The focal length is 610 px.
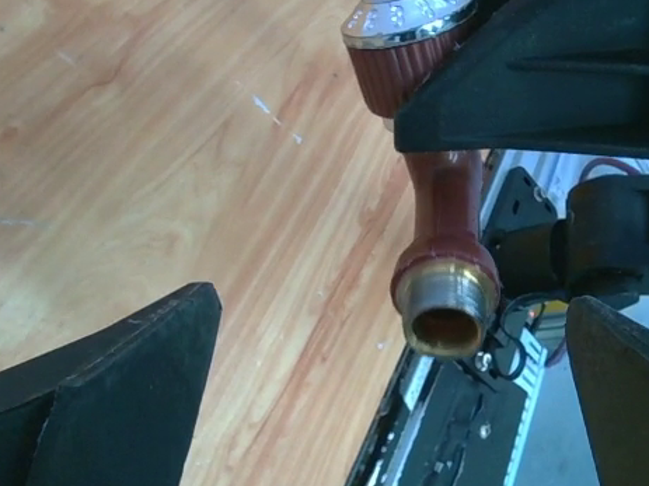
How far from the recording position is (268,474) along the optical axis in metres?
0.343

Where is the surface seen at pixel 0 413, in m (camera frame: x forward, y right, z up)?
(0.076, -0.038, -0.020)

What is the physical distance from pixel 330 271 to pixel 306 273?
0.062 ft

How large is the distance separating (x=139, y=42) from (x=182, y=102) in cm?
3.9

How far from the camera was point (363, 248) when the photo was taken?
0.415 metres

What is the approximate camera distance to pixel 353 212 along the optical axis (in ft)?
1.365

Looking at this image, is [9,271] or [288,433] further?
[288,433]

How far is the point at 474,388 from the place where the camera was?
17.78 inches

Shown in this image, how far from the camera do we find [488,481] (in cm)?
43.9

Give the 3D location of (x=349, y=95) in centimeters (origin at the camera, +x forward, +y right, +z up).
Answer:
(43.5, 1.9, 10.6)

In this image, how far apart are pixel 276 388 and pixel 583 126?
9.79 inches

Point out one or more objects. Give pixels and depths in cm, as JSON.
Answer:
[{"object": "reddish-brown faucet", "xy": [445, 202], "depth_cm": 15.8}]

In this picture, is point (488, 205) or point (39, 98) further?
point (488, 205)

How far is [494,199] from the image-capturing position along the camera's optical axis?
51.5 cm

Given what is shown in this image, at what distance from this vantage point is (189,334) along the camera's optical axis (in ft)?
0.438

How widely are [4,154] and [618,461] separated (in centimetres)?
28.9

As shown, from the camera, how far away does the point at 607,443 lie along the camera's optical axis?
11.3 centimetres

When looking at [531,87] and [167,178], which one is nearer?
[531,87]
